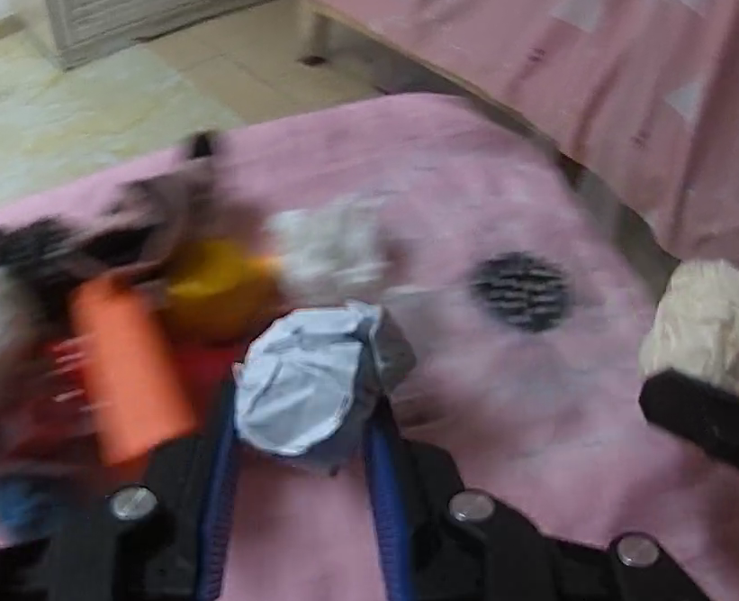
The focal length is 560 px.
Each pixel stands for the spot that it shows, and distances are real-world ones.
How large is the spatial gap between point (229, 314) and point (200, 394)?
0.03m

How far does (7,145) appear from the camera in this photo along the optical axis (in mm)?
1388

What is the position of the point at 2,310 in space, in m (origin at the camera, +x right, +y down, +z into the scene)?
(-0.125, 0.005, 0.160)

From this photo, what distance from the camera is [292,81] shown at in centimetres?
169.7

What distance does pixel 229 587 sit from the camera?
0.17 metres

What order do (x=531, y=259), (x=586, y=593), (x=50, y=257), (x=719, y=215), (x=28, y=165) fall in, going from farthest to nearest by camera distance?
(x=28, y=165) > (x=719, y=215) > (x=531, y=259) > (x=50, y=257) > (x=586, y=593)

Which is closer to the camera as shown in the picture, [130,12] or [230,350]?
[230,350]

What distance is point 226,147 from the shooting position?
0.30 m

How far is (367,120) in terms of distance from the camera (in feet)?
1.07

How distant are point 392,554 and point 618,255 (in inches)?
10.38

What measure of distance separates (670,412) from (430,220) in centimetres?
17.7

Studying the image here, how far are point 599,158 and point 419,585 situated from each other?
1273 millimetres

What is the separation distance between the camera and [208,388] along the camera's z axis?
0.19m

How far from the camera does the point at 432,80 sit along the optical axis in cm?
167.2

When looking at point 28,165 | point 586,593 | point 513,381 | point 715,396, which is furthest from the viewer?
point 28,165

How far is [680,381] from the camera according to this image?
0.13m

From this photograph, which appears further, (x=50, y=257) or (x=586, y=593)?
(x=50, y=257)

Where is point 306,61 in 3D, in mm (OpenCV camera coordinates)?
(-202, -817, 1775)

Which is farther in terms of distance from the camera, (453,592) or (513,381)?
(513,381)

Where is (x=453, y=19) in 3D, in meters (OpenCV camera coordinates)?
(0.232, -0.712, 1.286)

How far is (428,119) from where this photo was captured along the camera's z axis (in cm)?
32.9

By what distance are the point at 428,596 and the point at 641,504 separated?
17.4 centimetres

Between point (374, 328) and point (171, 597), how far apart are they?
68 millimetres
